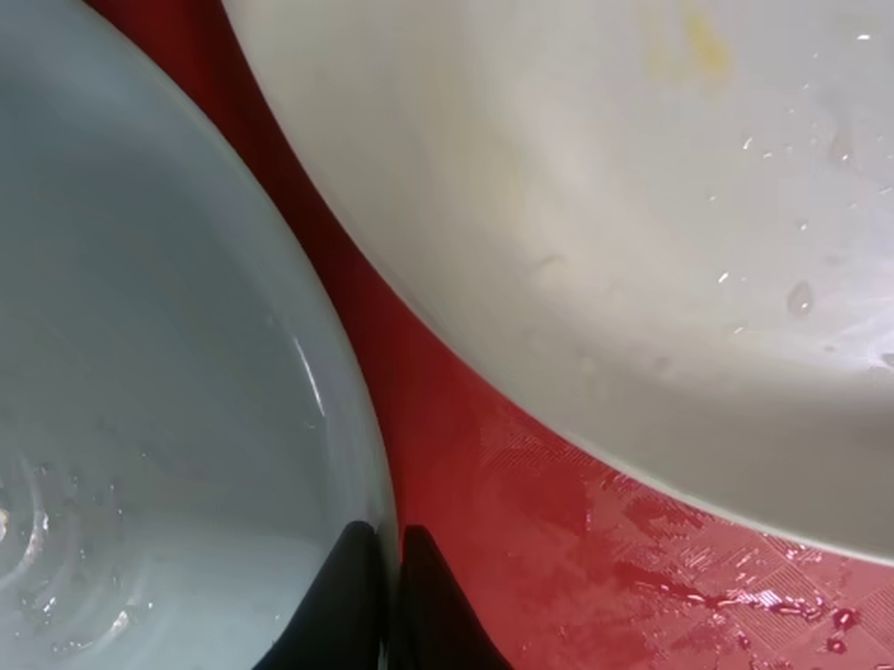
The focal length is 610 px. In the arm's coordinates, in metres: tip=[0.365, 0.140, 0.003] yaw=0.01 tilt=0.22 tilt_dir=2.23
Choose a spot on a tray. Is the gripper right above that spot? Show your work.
Tray: at (541, 503)
Where the gripper would land: (392, 519)
Offset right in the picture ≈ 0.025 m
Offset up in the picture ≈ 0.005 m
Picture right, in the arm's axes = (cos(yaw), sin(yaw)) = (cos(0.01), sin(0.01)) = (1.000, 0.010)
Picture up, in the arm's axes = (-sin(yaw), cos(yaw)) = (-0.010, 1.000)
Move = offset right × picture right + offset up × picture up = 0.025 × (1.000, 0.010) + 0.005 × (-0.010, 1.000) = (0.025, 0.005) m
New position = tip + move = (0.365, 0.140) + (0.025, 0.005) = (0.390, 0.145) m
Distance to move = √(0.025² + 0.005²) = 0.025 m
Lined up (within 0.02 m)? 0.025 ≥ 0.02, so no
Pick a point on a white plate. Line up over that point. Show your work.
White plate: at (634, 224)
Where the gripper would land: (392, 519)
Offset right in the picture ≈ 0.034 m
Offset up in the picture ≈ 0.051 m
Picture right, in the arm's axes = (cos(yaw), sin(yaw)) = (cos(0.01), sin(0.01)) = (1.000, 0.010)
Picture up, in the arm's axes = (-sin(yaw), cos(yaw)) = (-0.010, 1.000)
Move = offset right × picture right + offset up × picture up = 0.034 × (1.000, 0.010) + 0.051 × (-0.010, 1.000) = (0.033, 0.051) m
New position = tip + move = (0.365, 0.140) + (0.033, 0.051) = (0.398, 0.191) m
Distance to move = √(0.033² + 0.051²) = 0.061 m
Lined up already (within 0.02 m)? 0.061 ≥ 0.02, so no
